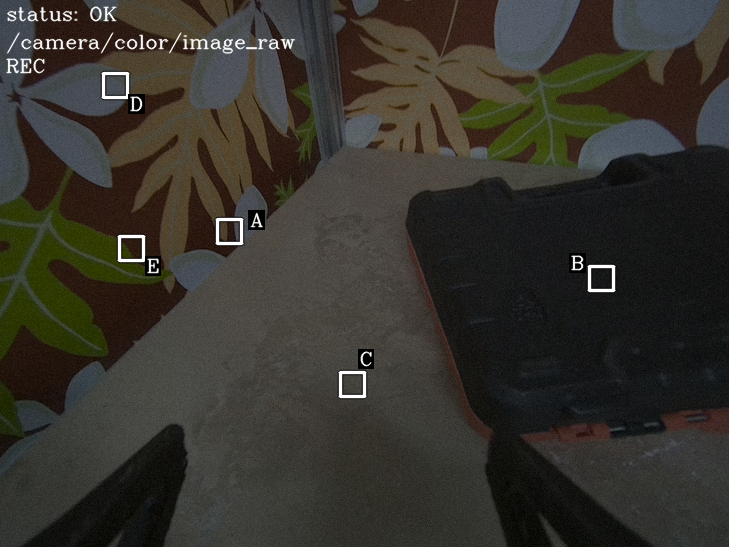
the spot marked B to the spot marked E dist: 38.1 cm
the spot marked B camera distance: 19.6 cm
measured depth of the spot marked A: 39.6 cm
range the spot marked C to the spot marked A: 27.5 cm
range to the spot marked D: 24.2 cm
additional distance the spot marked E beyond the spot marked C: 6.4 cm
